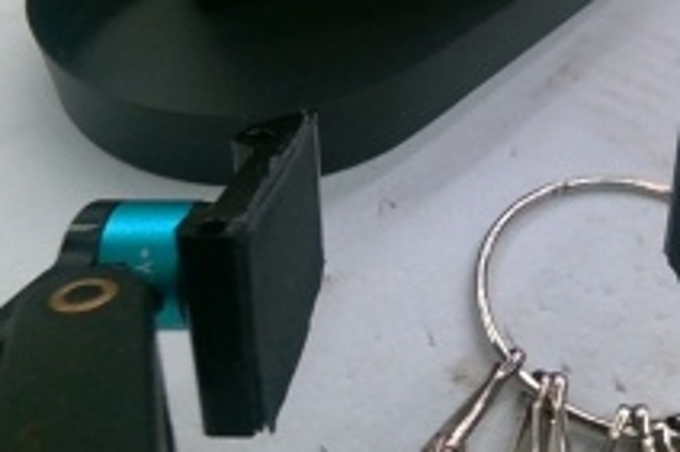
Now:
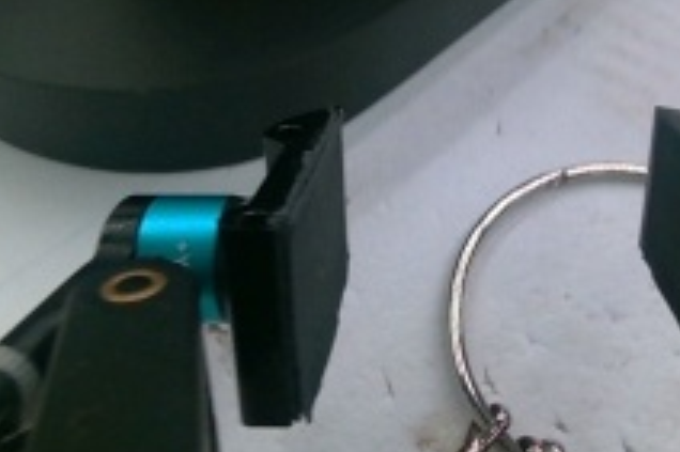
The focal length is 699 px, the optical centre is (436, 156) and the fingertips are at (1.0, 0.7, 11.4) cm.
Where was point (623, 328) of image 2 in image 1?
[615, 299]
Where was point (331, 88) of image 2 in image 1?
[379, 120]
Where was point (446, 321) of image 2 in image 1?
[474, 292]
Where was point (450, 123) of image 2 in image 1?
[474, 148]
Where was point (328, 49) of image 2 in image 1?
[379, 88]
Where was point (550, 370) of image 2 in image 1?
[556, 328]
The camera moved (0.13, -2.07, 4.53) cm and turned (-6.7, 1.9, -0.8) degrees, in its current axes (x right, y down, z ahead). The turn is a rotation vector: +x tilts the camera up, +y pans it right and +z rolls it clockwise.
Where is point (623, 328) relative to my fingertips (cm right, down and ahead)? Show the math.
Match in image 1: (615, 299)
Lens distortion: small
With the camera's turn undone = (615, 299) rotated by (6.7, -1.9, 0.8) degrees = (586, 217)
Shift in y = 217 - 328 = -111 px
Pixels from centre = 217 - 156 = 61 px
Depth = (focal length * move down - pixels from centre * move ahead) / shift = (699 * (-2.07) - 61 * 4.53) / (-111) = (-1446.93 - 276.33) / (-111) = -1723.26 / (-111) = 15.5 cm
Right of the camera = (x - centre x) * depth / focal length = (623 - 436) * 15.5 / 699 = 4.1 cm
Down from the camera = (y - centre y) * depth / focal length = (328 - 156) * 15.5 / 699 = 3.8 cm
Offset = (right, down, depth) - fingertips = (4.1, 3.8, 15.5) - (1.0, 0.7, 11.4) = (3.1, 3.1, 4.1) cm
Between the fingers? no
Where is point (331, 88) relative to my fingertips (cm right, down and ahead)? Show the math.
Match in image 1: (379, 120)
Lens distortion: small
With the camera's turn undone = (379, 120) rotated by (6.7, -1.9, 0.8) degrees = (356, 36)
Shift in y = 36 - 88 = -52 px
Pixels from centre = 36 - 156 = -120 px
Depth = (focal length * move down - pixels from centre * move ahead) / shift = (699 * (-2.07) - (-120) * 4.53) / (-52) = (-1446.93 - (-543.6)) / (-52) = -903.33 / (-52) = 17.4 cm
Right of the camera = (x - centre x) * depth / focal length = (331 - 436) * 17.4 / 699 = -2.6 cm
Down from the camera = (y - centre y) * depth / focal length = (88 - 156) * 17.4 / 699 = -1.7 cm
Offset = (right, down, depth) - fingertips = (-2.6, -1.7, 17.4) - (1.0, 0.7, 11.4) = (-3.6, -2.4, 6.0) cm
Between the fingers? no
